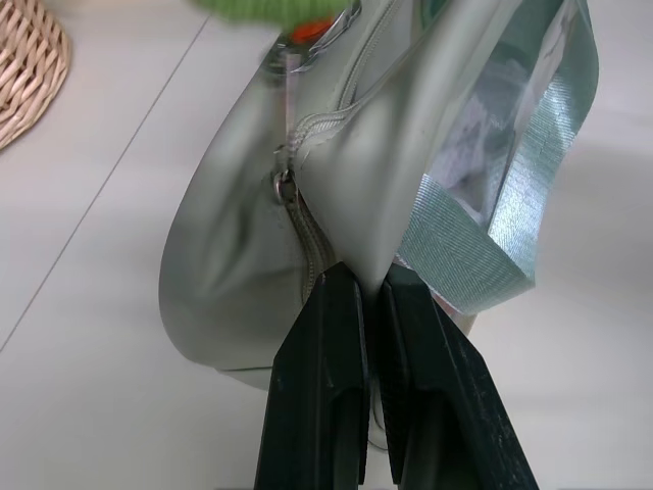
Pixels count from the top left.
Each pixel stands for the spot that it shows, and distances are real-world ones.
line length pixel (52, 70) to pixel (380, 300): 38 centimetres
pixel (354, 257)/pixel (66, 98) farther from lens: pixel (66, 98)
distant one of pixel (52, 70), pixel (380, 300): pixel (52, 70)
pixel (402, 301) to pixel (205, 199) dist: 7 centimetres
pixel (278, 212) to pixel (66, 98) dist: 33 centimetres
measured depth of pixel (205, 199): 11 centimetres
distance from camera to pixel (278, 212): 11 centimetres
